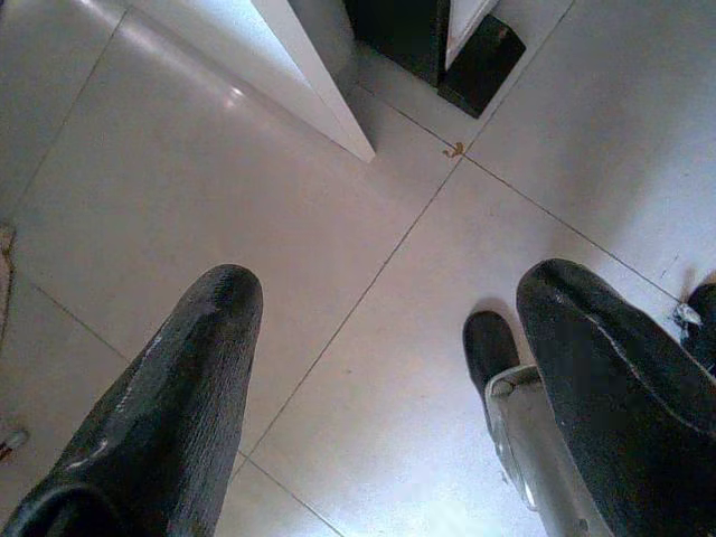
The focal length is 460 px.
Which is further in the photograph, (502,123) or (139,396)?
(502,123)

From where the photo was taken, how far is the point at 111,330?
751mm

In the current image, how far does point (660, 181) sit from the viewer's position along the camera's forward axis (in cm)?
60.5

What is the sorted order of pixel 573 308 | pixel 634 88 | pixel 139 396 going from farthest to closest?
pixel 634 88
pixel 573 308
pixel 139 396

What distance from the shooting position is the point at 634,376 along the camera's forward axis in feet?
0.213

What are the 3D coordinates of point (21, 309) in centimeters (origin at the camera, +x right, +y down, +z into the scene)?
(-58.5, 7.2, 78.0)

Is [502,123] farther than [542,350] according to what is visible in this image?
Yes

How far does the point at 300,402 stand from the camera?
68.9 cm

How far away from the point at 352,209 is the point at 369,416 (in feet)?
1.004

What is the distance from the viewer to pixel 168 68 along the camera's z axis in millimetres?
719

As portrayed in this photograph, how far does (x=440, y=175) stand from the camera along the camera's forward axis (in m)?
0.651

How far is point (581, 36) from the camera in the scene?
60.4 cm

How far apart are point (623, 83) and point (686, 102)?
8.4 centimetres

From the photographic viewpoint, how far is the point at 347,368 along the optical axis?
2.221 ft

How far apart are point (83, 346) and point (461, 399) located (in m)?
0.622

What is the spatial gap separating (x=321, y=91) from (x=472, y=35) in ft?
0.984

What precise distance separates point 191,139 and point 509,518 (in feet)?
2.439

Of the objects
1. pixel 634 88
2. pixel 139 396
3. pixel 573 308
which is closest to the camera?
pixel 139 396

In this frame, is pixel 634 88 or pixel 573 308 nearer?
pixel 573 308

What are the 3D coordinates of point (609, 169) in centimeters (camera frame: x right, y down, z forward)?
(33.2, -13.2, 60.9)

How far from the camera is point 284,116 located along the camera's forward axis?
680 millimetres

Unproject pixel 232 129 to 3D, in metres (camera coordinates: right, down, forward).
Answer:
(-0.201, -0.214, 0.704)

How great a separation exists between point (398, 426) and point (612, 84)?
1.831ft
